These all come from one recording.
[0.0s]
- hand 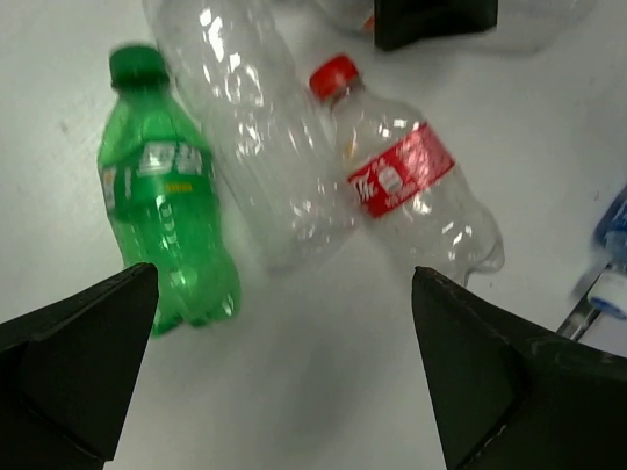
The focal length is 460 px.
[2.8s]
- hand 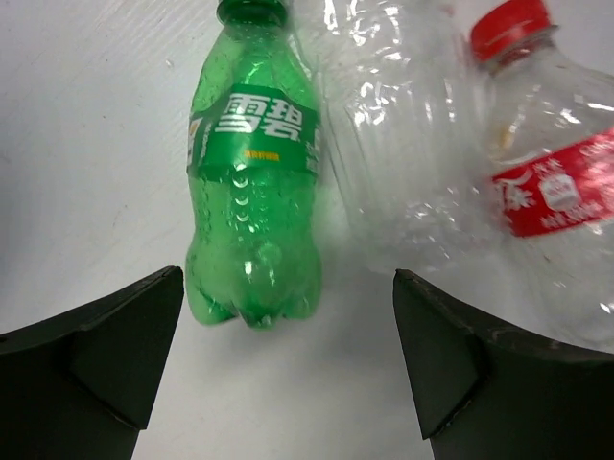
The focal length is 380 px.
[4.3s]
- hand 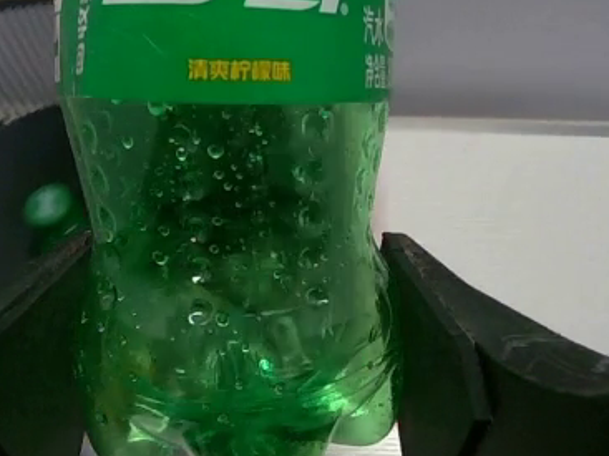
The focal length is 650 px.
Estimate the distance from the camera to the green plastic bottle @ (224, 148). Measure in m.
0.10 m
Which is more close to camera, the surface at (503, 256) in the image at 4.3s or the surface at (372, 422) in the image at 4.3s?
the surface at (372, 422) in the image at 4.3s
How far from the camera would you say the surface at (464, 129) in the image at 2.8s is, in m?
0.19 m
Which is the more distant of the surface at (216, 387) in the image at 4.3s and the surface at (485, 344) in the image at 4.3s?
the surface at (216, 387) in the image at 4.3s
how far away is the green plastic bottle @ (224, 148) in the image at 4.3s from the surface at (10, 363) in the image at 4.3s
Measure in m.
0.04 m
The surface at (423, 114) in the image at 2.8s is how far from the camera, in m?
0.19 m
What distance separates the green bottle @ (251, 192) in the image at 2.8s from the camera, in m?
0.15 m
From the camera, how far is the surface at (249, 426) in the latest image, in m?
0.11 m
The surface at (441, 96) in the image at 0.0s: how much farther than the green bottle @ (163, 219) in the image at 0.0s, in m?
0.09 m
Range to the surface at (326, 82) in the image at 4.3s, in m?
0.10 m
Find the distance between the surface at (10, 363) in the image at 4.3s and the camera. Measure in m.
0.09 m
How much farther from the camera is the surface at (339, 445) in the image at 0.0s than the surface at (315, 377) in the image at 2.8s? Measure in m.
0.09 m
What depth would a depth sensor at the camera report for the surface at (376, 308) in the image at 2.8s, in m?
0.21 m
